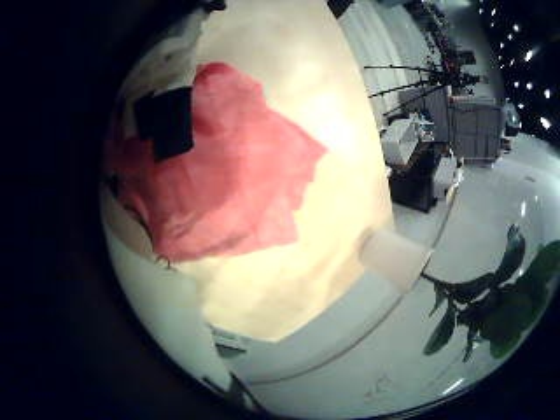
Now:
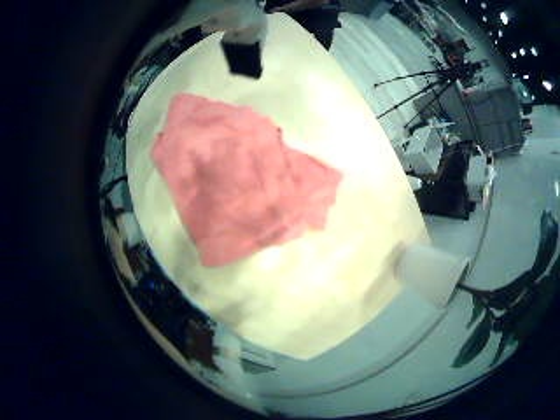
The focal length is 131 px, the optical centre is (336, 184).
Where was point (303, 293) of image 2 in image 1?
[271, 276]
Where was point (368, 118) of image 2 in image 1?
[360, 96]
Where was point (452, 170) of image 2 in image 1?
[421, 166]
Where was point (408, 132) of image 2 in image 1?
[387, 120]
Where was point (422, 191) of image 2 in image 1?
[391, 180]
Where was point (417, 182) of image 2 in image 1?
[387, 170]
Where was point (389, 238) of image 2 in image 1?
[359, 222]
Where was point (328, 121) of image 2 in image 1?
[318, 88]
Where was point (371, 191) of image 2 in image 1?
[350, 173]
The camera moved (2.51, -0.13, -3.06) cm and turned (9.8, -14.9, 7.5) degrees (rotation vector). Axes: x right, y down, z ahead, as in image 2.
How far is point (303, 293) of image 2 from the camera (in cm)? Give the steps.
Match in image 1: (271, 276)
Lens distortion: too large to triangulate
Depth by eye ≈ 27.0 cm
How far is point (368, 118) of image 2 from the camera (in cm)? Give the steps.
Match in image 1: (360, 96)
Lens distortion: too large to triangulate
Depth by eye ≈ 34.4 cm
